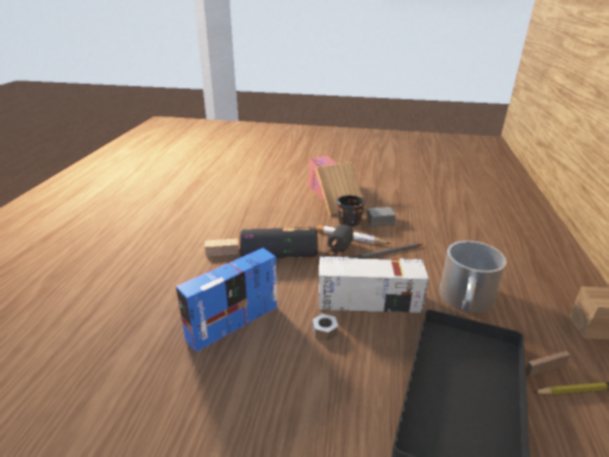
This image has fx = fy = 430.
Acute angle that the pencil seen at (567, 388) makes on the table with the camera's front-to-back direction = 84°
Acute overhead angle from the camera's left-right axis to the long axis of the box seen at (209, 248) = 8°
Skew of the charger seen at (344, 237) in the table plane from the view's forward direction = 24°
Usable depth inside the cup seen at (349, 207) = 0.04 m
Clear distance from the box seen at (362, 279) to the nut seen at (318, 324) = 0.03 m
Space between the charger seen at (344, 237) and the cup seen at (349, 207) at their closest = 0.05 m
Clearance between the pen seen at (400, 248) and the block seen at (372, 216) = 0.08 m
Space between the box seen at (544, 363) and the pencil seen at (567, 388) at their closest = 0.02 m
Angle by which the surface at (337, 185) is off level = 46°
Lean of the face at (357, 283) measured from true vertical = 0°
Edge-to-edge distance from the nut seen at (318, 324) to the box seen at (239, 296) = 0.07 m
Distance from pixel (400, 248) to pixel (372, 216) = 0.10 m
